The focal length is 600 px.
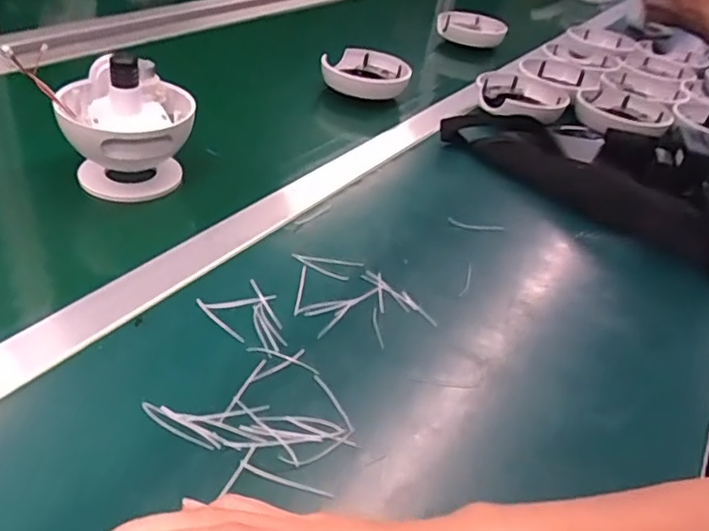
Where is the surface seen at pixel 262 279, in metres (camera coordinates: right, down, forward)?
(-0.071, 0.010, 0.454)

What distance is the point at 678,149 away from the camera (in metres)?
0.655

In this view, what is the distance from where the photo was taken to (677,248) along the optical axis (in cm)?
60.8

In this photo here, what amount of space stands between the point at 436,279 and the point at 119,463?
0.287m

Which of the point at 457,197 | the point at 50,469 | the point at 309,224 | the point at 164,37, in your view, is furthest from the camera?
the point at 164,37

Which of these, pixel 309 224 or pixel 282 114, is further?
pixel 282 114

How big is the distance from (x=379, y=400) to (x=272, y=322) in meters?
0.094

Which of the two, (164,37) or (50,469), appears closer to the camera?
(50,469)

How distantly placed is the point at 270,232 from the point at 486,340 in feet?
0.652

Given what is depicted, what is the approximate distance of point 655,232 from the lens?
0.615 m

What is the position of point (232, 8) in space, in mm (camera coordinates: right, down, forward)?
(-242, -509, 1159)

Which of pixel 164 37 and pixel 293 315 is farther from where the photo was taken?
pixel 164 37

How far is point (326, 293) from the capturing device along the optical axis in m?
0.457

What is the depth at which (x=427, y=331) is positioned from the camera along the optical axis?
44.8 centimetres

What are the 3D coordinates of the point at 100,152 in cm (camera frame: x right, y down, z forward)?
(-21.2, -9.4, 48.3)

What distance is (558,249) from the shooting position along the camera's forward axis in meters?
0.588

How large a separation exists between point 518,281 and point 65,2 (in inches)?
56.08

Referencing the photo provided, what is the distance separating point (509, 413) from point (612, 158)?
412 millimetres

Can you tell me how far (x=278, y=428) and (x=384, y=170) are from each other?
1.148 ft

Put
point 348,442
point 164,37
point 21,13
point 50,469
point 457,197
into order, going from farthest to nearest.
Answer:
point 21,13 → point 164,37 → point 457,197 → point 348,442 → point 50,469

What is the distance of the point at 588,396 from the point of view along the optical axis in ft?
1.373

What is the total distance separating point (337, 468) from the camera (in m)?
0.340

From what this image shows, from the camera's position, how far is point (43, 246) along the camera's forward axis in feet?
2.966
